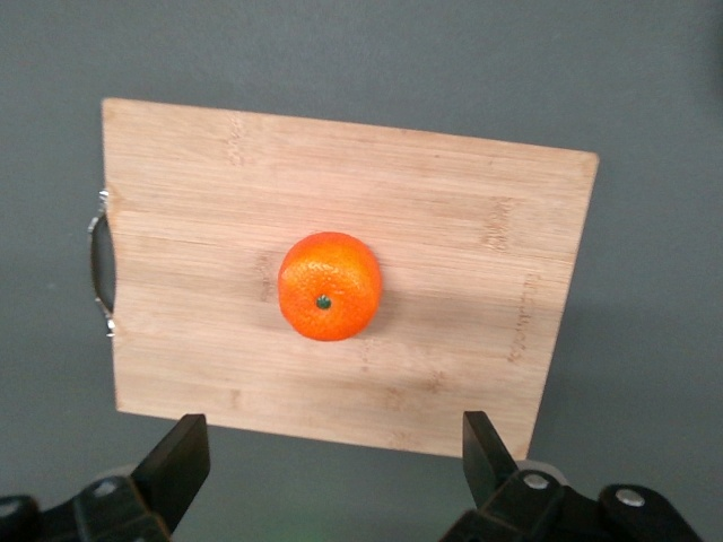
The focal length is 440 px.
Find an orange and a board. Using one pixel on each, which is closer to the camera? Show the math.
Orange: at (330, 276), depth ≈ 25.8 cm
Board: at (470, 223), depth ≈ 29.7 cm
Compare the depths: 25.8 < 29.7
Answer: orange
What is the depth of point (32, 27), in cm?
29.4
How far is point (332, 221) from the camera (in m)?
0.303
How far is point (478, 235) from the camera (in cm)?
29.9
